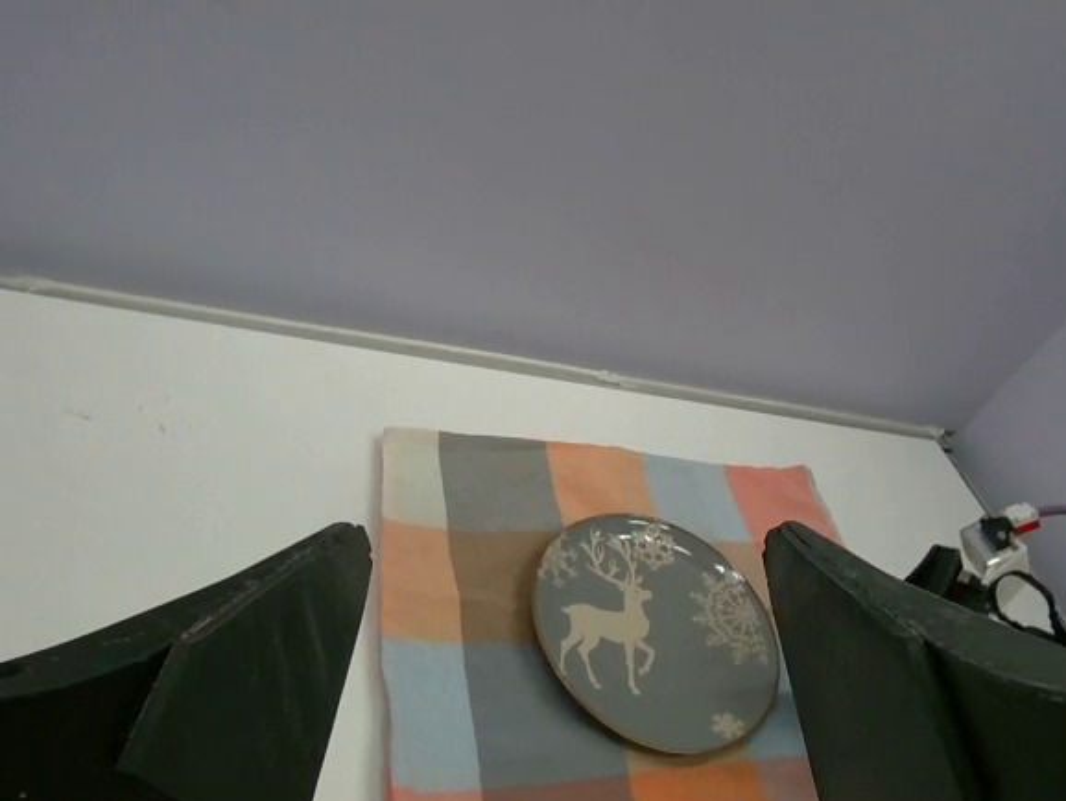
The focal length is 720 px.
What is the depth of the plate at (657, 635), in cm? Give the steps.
True span: about 20.9 cm
Edge pixels: (559, 537), (752, 730)
Span in pixels = sqrt((752 - 559)^2 + (730 - 537)^2) = 273 px
Depth = focal length * true span / span in pixels = 720 * 20.9 / 273 = 55.1 cm
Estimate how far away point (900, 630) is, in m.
0.088
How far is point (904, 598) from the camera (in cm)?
9.9
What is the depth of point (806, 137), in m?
0.660
